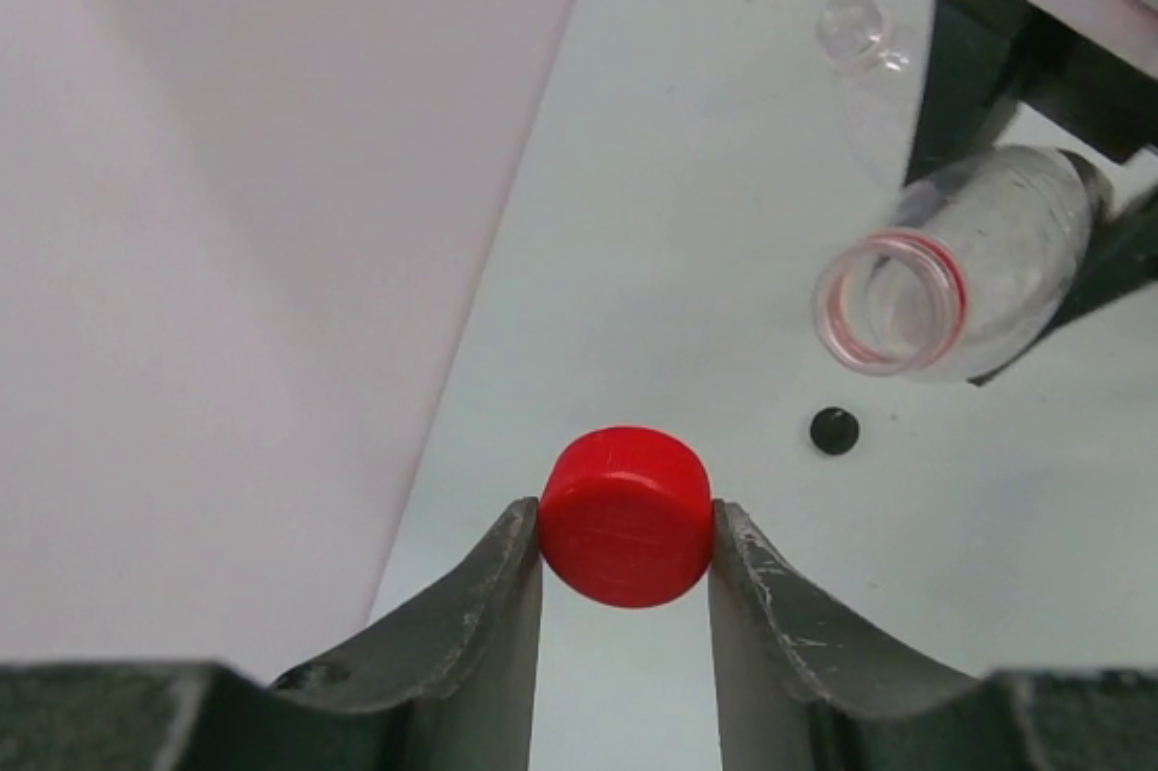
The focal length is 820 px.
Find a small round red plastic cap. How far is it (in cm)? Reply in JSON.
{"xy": [625, 505], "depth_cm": 13.4}
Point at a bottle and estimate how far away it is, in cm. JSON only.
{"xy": [955, 285], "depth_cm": 18.5}
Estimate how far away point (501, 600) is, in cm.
9.8
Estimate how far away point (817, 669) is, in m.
0.08
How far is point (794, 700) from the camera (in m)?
0.07
